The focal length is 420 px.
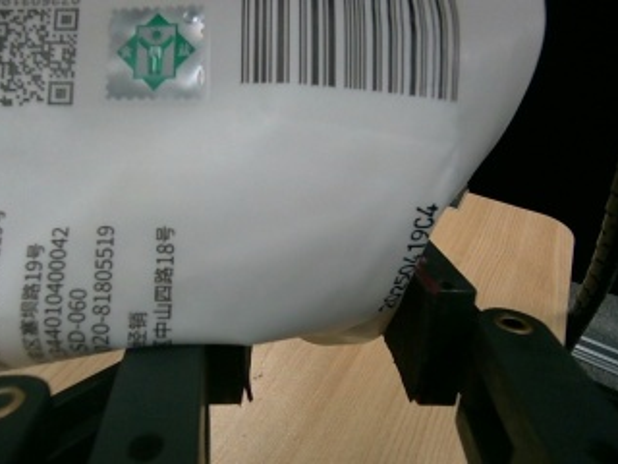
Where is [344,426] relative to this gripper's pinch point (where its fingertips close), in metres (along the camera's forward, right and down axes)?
(0.072, 0.015, 0.078)

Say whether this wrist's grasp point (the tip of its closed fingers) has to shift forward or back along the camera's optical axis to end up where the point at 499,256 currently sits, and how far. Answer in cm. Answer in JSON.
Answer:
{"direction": "forward", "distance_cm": 18.6}

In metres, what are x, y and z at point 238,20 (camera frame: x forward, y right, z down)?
(0.061, -0.010, -0.031)

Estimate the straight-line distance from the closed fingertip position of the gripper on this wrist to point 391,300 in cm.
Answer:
4.4

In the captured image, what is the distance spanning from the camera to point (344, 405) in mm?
195

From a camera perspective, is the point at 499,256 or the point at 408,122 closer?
the point at 408,122

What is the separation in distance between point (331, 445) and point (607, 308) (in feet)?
3.85

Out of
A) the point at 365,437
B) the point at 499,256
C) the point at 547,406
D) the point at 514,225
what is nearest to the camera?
the point at 547,406

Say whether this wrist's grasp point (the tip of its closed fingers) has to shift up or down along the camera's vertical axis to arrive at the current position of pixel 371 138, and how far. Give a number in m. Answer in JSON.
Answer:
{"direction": "up", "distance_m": 0.021}

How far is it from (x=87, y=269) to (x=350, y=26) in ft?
0.17

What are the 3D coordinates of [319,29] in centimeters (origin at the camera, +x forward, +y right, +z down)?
(6.1, 0.1, -2.9)

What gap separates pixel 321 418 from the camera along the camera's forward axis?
0.19 metres

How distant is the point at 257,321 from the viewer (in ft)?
0.21

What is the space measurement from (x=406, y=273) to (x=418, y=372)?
0.064 feet

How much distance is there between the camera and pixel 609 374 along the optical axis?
992 mm

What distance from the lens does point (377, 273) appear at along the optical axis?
67 millimetres

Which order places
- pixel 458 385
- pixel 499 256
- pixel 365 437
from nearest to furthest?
pixel 458 385
pixel 365 437
pixel 499 256

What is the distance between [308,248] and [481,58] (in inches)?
1.47

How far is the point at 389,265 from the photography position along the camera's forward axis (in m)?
0.07

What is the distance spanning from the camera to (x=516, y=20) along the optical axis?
63 mm

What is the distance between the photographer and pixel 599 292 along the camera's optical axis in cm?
22.9

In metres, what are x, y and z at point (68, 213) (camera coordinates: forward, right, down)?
(0.056, -0.033, -0.003)

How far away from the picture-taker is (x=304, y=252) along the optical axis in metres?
0.06

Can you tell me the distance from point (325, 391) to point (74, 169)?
17.1 centimetres

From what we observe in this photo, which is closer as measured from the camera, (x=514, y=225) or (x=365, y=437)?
(x=365, y=437)

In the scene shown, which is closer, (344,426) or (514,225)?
(344,426)

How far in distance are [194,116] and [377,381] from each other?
0.18 m
